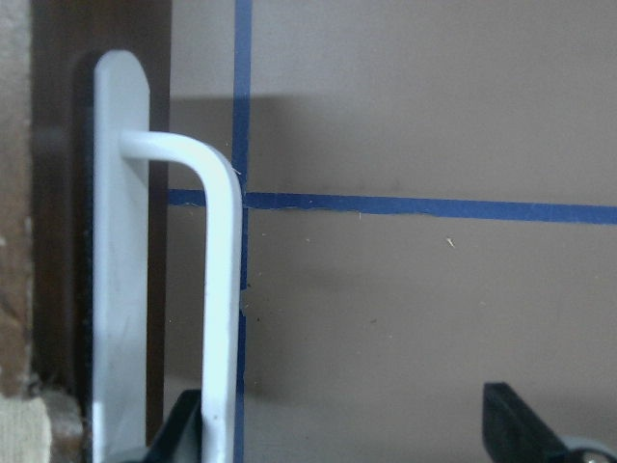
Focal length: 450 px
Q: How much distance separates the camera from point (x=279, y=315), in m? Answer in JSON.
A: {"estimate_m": 0.269}
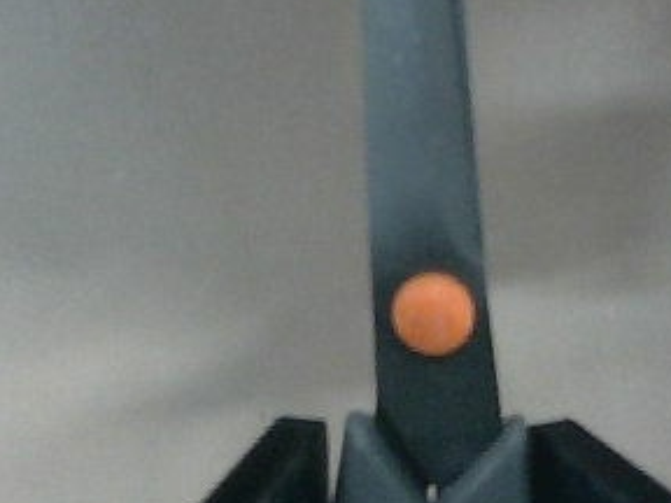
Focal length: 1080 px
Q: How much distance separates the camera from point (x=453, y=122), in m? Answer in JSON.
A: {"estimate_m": 0.135}
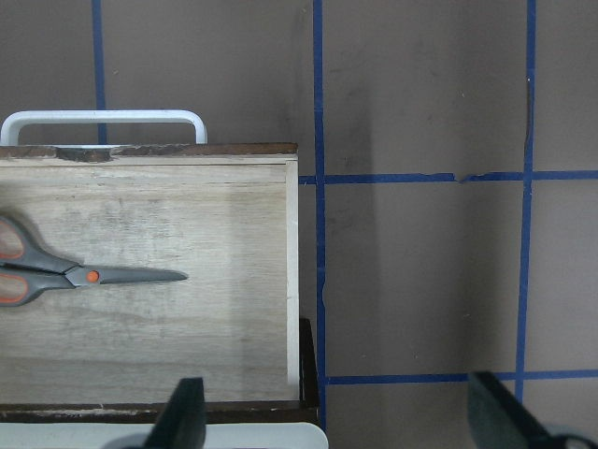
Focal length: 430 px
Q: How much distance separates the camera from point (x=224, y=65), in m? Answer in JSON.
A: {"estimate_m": 0.482}
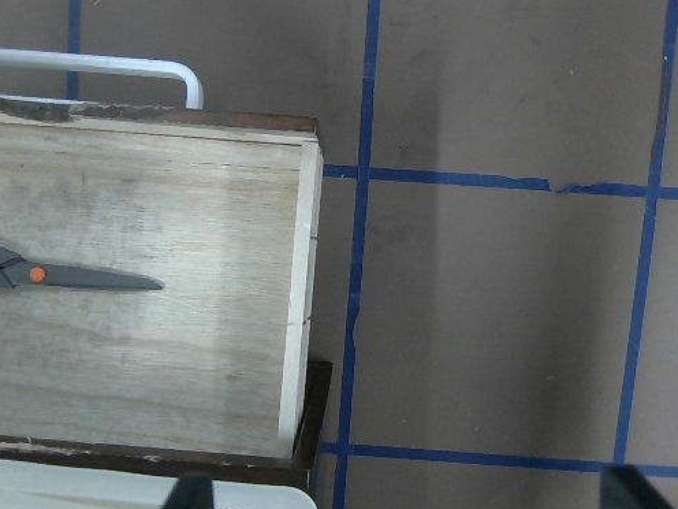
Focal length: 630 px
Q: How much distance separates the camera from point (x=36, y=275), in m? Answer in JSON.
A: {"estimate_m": 0.424}
